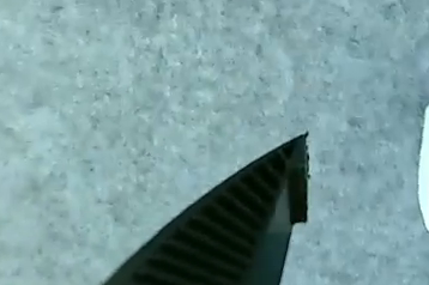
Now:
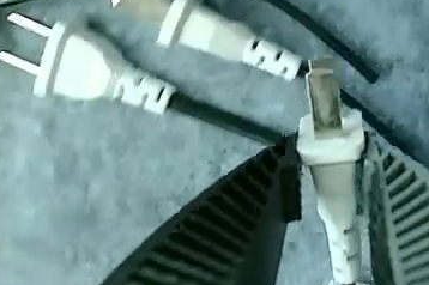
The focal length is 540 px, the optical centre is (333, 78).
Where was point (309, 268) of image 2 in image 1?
out of view
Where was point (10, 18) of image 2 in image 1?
out of view
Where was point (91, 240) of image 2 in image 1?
out of view
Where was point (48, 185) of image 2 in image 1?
out of view
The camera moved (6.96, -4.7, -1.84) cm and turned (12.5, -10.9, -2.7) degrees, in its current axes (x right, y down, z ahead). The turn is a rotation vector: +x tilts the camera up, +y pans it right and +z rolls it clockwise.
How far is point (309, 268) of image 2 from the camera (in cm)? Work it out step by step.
Match in image 1: out of view, so can't triangulate
Depth by eye ≈ 18.0 cm
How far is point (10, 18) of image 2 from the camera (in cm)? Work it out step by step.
Match in image 1: out of view, so can't triangulate
Depth by eye ≈ 16.7 cm
